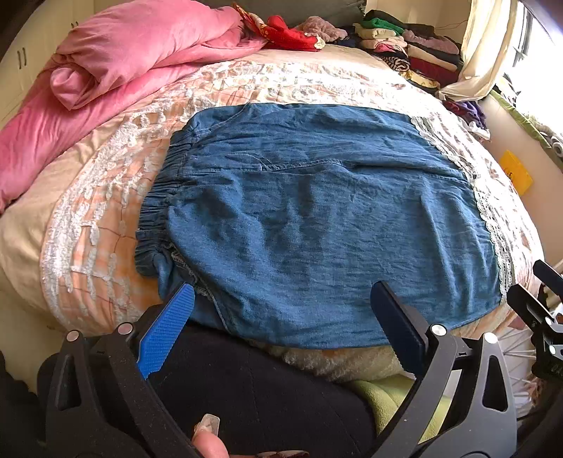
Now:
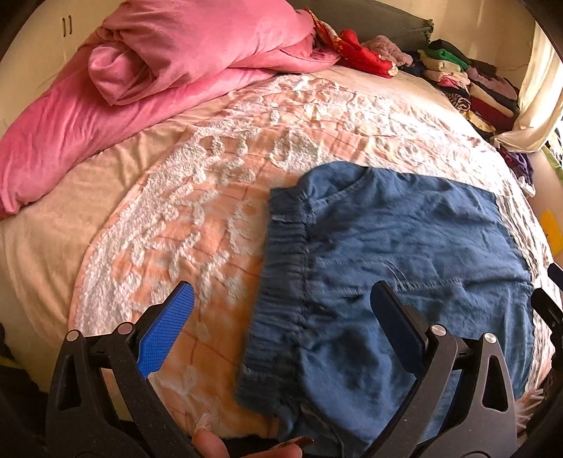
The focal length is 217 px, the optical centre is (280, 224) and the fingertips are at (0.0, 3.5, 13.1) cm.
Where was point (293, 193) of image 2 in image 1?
[184, 129]
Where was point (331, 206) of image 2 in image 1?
[213, 131]
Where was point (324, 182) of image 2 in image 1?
[208, 118]
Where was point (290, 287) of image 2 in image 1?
[170, 174]
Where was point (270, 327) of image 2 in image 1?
[154, 198]
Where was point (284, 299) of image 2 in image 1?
[166, 181]
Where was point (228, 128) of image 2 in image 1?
[154, 109]
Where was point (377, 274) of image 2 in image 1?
[242, 162]
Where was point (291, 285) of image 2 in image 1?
[171, 172]
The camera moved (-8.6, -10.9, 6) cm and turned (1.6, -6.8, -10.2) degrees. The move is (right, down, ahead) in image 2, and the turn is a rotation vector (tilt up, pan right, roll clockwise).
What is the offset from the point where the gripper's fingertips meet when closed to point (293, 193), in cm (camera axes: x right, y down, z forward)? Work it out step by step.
In image 1: (184, 129)
Lens distortion: too large to triangulate
Estimated depth ≈ 20.6 cm
Right of the camera = (x - centre x) · depth / focal length = (293 - 280) · 20.6 / 217 = 1.2 cm
Down from the camera = (y - centre y) · depth / focal length = (193 - 224) · 20.6 / 217 = -2.9 cm
From the fingertips = (right, down, depth) - fingertips = (1.2, -2.9, 20.6) - (0.0, 3.5, 13.1) = (1.2, -6.4, 7.5) cm
If I closed now, would that point be between the fingertips? no
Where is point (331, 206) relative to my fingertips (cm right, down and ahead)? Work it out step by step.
In image 1: (213, 131)
Lens distortion: too large to triangulate
Estimated depth ≈ 20.3 cm
Right of the camera = (x - centre x) · depth / focal length = (331 - 280) · 20.3 / 217 = 4.8 cm
Down from the camera = (y - centre y) · depth / focal length = (206 - 224) · 20.3 / 217 = -1.7 cm
From the fingertips = (right, down, depth) - fingertips = (4.8, -1.7, 20.3) - (0.0, 3.5, 13.1) = (4.8, -5.2, 7.2) cm
If I closed now, would that point be between the fingertips? no
